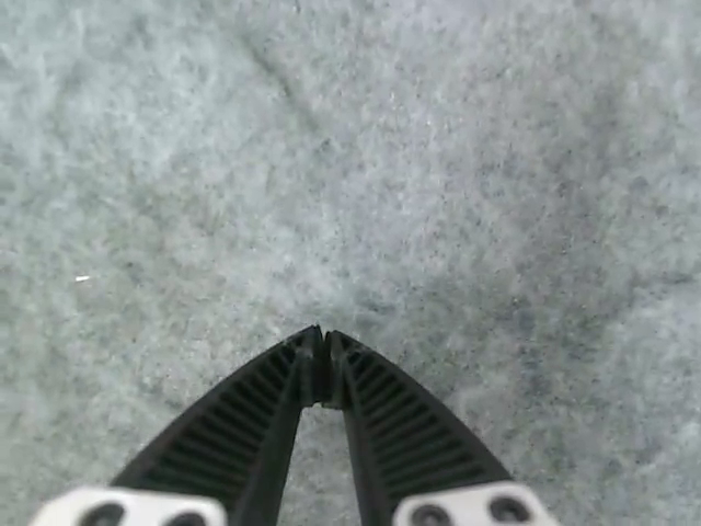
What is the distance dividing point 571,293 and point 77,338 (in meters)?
0.130

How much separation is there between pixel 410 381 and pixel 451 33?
0.088 metres

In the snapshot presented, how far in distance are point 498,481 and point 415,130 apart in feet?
0.279

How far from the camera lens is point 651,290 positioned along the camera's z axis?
0.146 metres

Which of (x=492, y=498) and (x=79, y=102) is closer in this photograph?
(x=492, y=498)

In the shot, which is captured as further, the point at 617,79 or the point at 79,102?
the point at 617,79

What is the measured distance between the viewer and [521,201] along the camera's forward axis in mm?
136

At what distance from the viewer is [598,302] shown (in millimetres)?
143

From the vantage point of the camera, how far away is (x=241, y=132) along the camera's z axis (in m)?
0.120

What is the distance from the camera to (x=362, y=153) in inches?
4.97

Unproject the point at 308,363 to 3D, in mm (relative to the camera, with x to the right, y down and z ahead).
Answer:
(-12, 23, 113)

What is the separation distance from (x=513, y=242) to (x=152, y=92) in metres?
0.099

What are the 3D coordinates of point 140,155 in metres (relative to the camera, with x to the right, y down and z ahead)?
(-0.052, -0.025, 0.116)

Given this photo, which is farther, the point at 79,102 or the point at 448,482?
the point at 79,102

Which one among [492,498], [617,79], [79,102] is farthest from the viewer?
[617,79]

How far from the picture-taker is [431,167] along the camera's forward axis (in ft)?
0.428

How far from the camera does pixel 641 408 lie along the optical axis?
0.491 feet

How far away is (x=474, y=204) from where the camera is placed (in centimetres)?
13.4

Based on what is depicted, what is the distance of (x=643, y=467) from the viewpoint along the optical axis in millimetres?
153

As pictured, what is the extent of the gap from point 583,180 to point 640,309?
0.042 m

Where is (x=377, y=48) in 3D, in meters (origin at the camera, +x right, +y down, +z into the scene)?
(0.004, -0.054, 0.124)

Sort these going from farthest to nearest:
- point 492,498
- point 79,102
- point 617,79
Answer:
point 617,79 → point 79,102 → point 492,498
